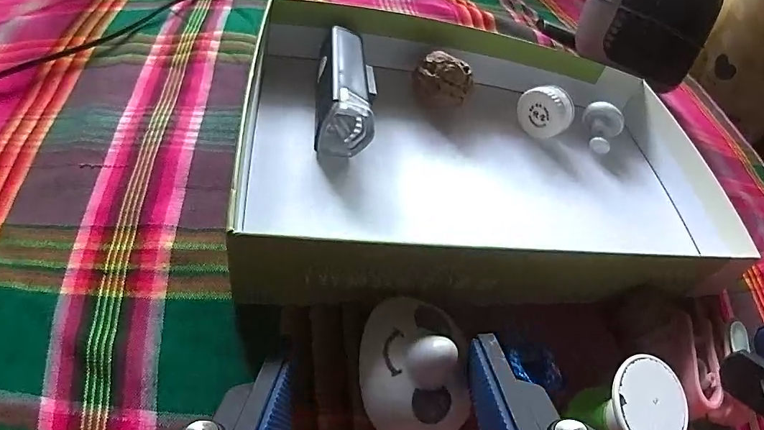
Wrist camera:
Which object has the smaller footprint in reality, the white cap at (546,108) or the white knob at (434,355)?
The white knob.
Horizontally in the photo, is the path from the box at (454,206) to the cloth at (19,275) to the right or to the left?
Left.
To reach the cloth at (19,275), which way would the white cap at (546,108) need to slide across the image, right or left?
Left.
